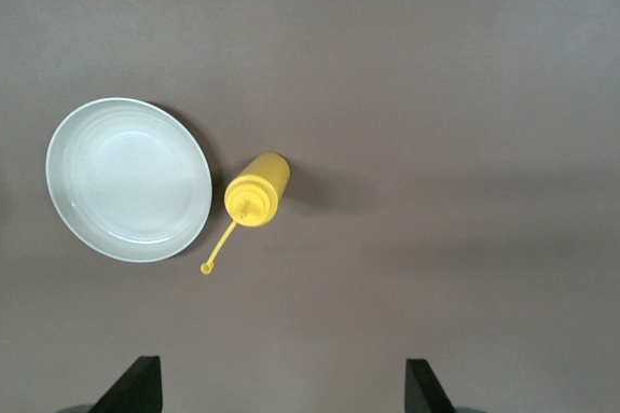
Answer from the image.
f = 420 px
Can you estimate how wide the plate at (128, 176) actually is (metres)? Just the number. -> 0.198
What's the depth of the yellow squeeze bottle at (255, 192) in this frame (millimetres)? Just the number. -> 358
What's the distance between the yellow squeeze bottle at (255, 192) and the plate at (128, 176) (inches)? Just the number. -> 9.1
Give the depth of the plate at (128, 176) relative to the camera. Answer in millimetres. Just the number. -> 506
